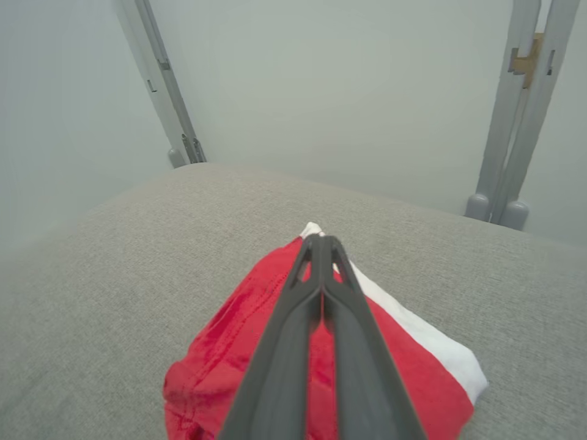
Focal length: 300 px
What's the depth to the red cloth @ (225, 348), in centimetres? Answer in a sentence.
The distance from the camera to the red cloth @ (225, 348) is 18.8 cm.
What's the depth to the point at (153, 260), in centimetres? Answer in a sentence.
The distance from the camera to the point at (153, 260) is 35.9 cm.
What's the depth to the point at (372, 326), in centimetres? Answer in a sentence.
The distance from the camera to the point at (372, 326) is 6.8 cm.
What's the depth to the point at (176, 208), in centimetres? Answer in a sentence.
The distance from the camera to the point at (176, 208) is 45.7 cm.
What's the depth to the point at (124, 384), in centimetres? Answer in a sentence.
The distance from the camera to the point at (124, 384) is 24.1 cm.
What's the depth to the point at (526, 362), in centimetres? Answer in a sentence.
The distance from the camera to the point at (526, 362) is 19.5 cm.
